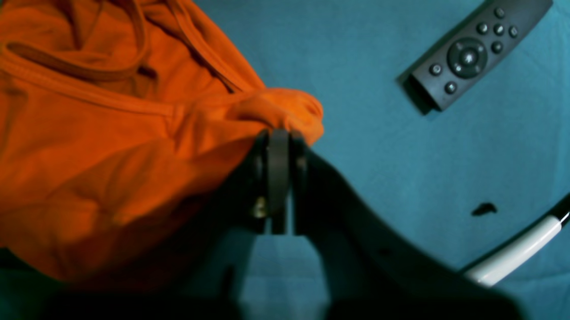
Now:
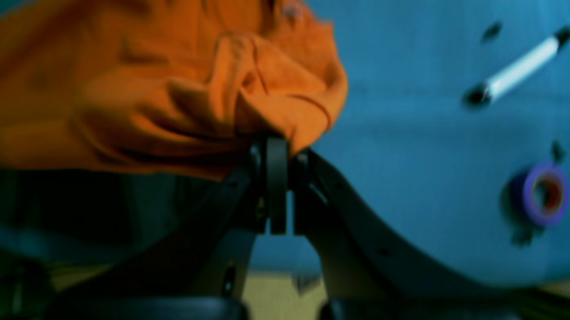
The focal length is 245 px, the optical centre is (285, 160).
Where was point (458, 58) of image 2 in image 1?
[458, 223]
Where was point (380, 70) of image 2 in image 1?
hidden
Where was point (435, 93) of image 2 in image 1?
hidden
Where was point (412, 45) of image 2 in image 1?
[404, 205]
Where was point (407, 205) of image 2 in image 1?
out of view
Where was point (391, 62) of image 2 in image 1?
hidden
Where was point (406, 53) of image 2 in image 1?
[396, 217]
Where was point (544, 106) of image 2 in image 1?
[540, 281]
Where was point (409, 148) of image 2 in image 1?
out of view
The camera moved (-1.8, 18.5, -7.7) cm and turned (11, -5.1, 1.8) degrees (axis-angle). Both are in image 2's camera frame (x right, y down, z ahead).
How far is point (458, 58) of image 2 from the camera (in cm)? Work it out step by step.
Same point in image 1: (458, 223)
Lens distortion: small
Without the rotation = (458, 223) rotated by (-11, 5.1, -1.8) degrees = (511, 277)
Parallax in y = 277 − 58 = 219 px
Pixels from centre = 277 − 160 = 117 px
Depth = (focal length × move down − pixels from centre × move ahead) ÷ parallax = (245 × 18.5 − 117 × (-7.7)) ÷ 219 = (4532.5 − (-900.9)) ÷ 219 = 5433.4 ÷ 219 = 24.8 cm
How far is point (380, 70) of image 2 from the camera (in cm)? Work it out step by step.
Same point in image 1: hidden, so can't triangulate
Depth by eye ≈ 24.5 cm
